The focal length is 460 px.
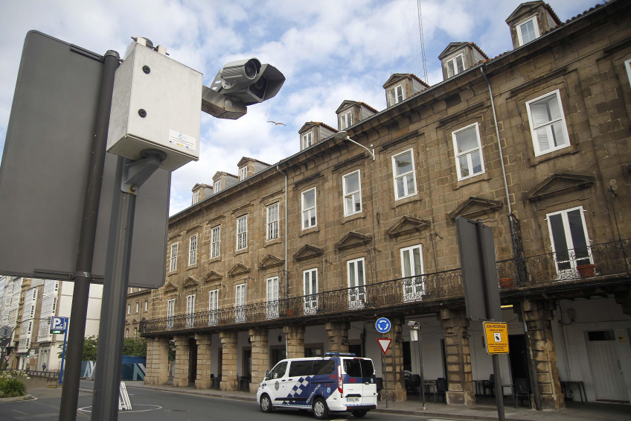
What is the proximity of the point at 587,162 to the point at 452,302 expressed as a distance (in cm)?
702

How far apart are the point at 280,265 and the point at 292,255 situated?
1.29m

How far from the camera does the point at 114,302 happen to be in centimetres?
216

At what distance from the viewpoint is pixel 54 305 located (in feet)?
224

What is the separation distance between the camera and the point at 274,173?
30.1 m

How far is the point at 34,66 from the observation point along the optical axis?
2342 mm

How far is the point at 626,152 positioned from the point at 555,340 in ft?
25.7

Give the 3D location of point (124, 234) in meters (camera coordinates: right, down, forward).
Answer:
(-0.93, 0.12, 2.27)

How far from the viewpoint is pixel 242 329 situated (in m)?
29.0

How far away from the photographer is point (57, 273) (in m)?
2.29

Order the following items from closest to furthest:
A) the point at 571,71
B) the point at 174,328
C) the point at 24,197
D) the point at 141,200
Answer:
the point at 24,197 → the point at 141,200 → the point at 571,71 → the point at 174,328

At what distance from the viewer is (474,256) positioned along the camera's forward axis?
5.09 m

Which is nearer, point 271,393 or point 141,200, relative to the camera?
point 141,200

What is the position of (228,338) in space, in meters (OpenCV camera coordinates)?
(-5.61, 8.29, 30.04)

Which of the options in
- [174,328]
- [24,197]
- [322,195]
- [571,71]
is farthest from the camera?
[174,328]

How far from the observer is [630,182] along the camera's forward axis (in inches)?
609

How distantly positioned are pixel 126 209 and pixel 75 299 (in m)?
0.49

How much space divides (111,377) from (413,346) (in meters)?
22.3

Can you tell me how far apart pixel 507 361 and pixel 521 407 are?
9.88ft

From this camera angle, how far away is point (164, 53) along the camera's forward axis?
244 centimetres

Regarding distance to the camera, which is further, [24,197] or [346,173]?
[346,173]

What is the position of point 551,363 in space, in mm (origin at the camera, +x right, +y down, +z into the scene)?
(8104, 5274, 15953)

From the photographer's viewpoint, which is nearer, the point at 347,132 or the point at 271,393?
the point at 271,393
